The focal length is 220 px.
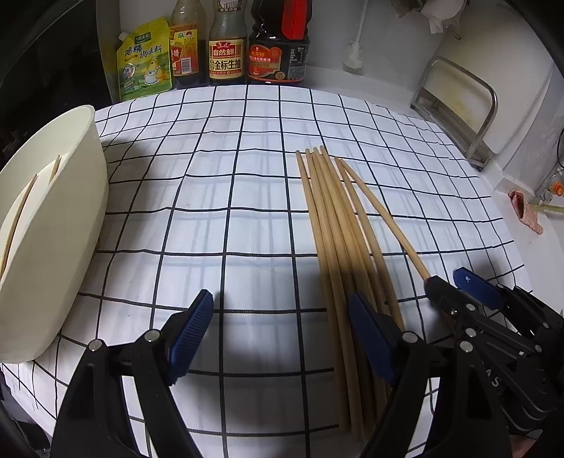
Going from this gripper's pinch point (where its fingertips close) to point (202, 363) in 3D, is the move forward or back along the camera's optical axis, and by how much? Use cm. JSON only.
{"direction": "back", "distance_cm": 2.6}

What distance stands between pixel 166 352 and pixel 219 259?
0.272 feet

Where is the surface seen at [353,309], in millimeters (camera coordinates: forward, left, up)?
(110, -39, -40)

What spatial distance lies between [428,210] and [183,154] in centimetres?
26.6

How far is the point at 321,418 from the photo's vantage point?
92mm

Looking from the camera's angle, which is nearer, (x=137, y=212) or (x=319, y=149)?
(x=137, y=212)

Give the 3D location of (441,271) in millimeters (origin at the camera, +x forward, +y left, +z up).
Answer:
(154, -144, -31)

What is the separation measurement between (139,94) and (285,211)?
0.413m

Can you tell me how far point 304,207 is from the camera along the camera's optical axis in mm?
174

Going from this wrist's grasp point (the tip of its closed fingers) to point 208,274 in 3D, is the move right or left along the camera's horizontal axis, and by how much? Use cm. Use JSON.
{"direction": "left", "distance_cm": 4.8}

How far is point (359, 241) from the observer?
15.8cm

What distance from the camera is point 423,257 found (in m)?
0.160

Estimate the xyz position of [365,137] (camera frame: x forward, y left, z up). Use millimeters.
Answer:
(250, -111, 131)

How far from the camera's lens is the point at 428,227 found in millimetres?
180

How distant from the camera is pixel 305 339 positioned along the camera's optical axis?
0.392 ft

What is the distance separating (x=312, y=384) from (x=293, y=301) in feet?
0.180

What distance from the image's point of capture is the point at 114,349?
60mm

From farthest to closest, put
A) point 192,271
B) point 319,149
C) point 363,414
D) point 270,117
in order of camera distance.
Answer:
point 270,117
point 319,149
point 192,271
point 363,414

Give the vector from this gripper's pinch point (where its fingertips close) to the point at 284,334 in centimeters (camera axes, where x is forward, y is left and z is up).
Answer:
(-1.0, -0.2, -2.3)

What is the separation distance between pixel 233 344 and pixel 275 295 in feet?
0.134

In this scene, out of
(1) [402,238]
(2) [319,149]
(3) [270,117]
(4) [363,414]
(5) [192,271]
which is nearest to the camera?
(4) [363,414]

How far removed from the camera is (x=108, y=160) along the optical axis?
0.189 m

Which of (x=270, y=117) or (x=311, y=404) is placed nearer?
(x=311, y=404)

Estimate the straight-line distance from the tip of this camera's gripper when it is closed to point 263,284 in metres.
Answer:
0.013

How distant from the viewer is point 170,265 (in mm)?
135

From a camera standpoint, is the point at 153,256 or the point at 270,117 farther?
the point at 270,117

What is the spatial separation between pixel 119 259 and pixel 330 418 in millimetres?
182
